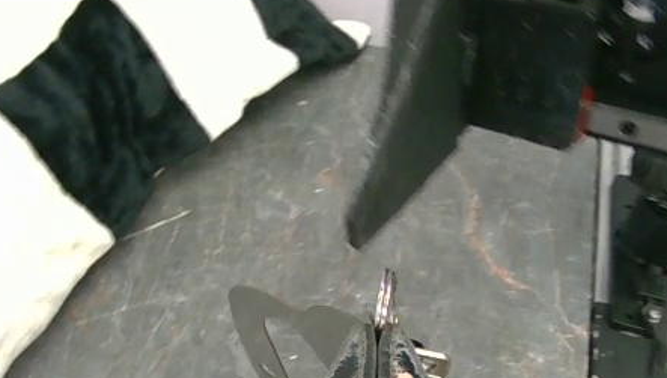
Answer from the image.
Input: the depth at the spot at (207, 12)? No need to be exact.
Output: The camera is 24 inches from the spot at (207, 12).
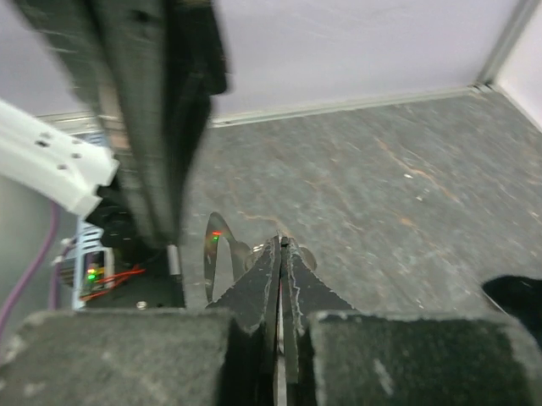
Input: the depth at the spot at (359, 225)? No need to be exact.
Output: The camera is 21 inches from the spot at (359, 225).
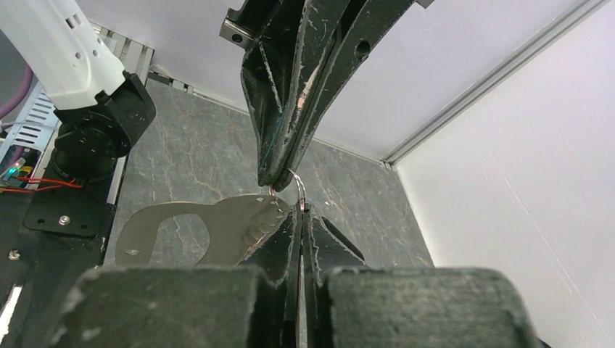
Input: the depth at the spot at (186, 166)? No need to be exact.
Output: The camera is 20 inches from the spot at (186, 166).
